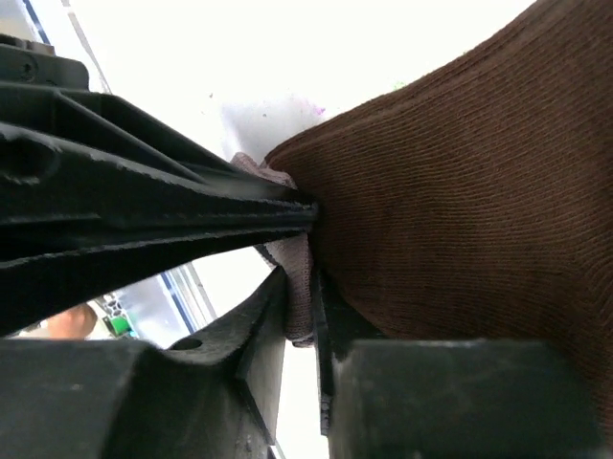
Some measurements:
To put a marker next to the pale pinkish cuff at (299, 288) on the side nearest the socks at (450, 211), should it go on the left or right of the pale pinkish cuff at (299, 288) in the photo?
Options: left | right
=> right
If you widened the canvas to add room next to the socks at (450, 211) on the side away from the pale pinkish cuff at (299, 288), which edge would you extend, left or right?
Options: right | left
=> right
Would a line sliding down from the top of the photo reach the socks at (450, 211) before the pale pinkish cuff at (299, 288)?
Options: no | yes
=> yes
